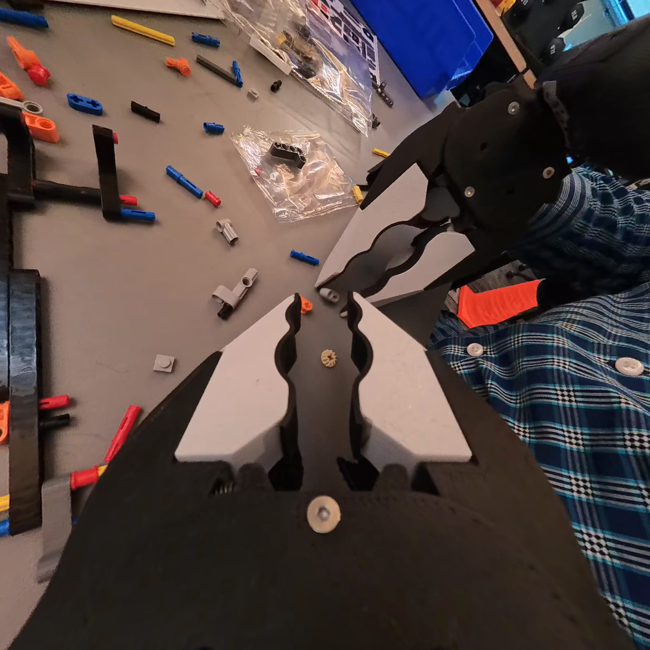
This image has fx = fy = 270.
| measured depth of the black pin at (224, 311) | 16.3 centimetres |
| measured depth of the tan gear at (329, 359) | 20.0 centimetres |
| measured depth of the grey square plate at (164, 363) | 13.7 centimetres |
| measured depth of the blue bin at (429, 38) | 43.3 centimetres |
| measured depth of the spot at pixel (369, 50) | 43.3 centimetres |
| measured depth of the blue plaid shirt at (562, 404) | 13.4 centimetres |
